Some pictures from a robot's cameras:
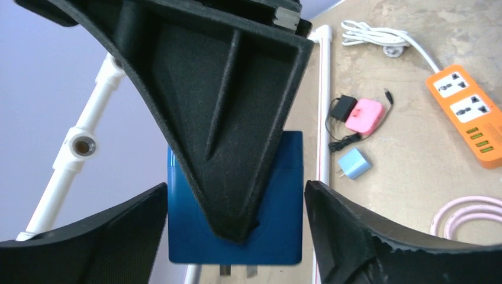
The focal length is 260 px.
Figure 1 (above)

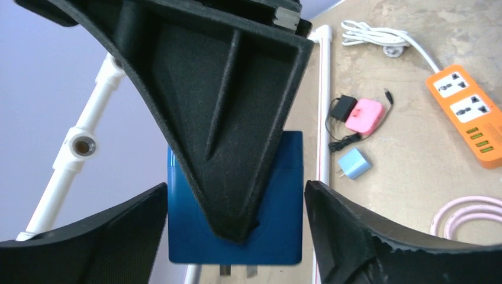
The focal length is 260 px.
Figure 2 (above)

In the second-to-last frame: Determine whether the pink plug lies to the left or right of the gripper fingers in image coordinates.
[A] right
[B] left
[A] right

